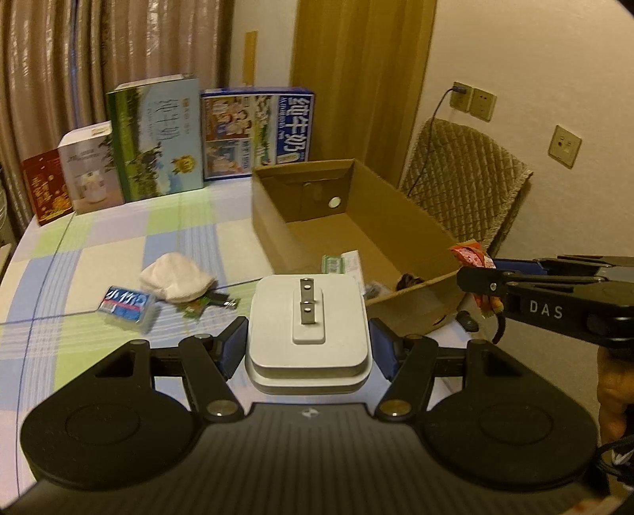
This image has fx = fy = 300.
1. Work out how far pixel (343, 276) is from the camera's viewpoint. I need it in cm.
15.5 centimeters
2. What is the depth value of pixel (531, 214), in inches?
26.3 inches
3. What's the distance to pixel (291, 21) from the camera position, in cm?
62.8 centimeters
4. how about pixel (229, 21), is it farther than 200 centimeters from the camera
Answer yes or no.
no
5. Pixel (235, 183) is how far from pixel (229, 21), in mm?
1077 millimeters
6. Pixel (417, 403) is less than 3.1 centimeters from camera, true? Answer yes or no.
no
